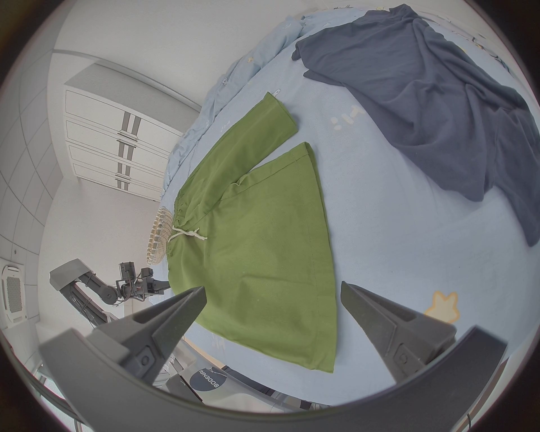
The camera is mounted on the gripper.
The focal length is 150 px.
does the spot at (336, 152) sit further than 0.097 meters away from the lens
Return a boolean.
True
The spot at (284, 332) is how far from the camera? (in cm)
Around 13.5 centimeters
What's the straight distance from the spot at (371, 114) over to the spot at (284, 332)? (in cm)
Around 28.0 centimeters
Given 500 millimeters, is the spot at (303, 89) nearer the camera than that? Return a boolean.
True
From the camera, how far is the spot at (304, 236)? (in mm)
Around 159 millimeters
